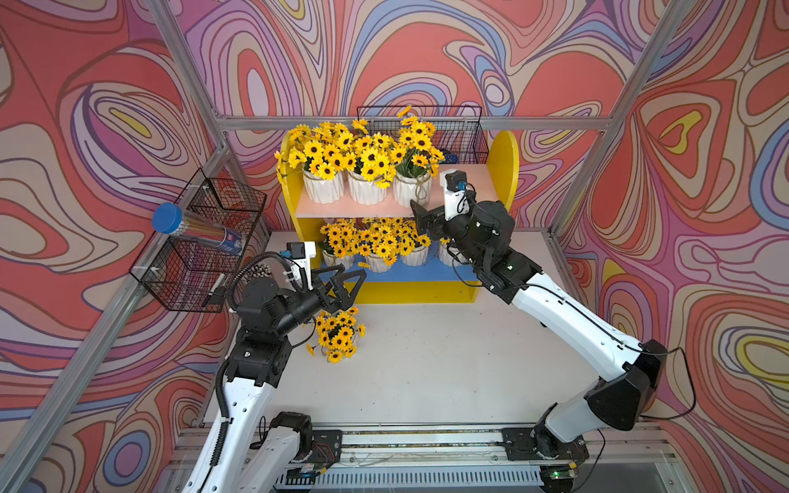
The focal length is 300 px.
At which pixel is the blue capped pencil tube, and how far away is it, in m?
(196, 229), 0.674 m
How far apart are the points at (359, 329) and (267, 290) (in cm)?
37.5
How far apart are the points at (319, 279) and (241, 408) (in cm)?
25.0
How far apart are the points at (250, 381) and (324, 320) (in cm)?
34.3
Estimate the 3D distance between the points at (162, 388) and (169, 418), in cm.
8.1
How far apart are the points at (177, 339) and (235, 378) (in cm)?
43.8
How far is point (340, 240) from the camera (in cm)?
82.5
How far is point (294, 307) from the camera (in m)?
0.543
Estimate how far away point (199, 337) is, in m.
0.836
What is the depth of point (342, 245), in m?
0.819
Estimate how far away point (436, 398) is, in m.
0.823
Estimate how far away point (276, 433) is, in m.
0.621
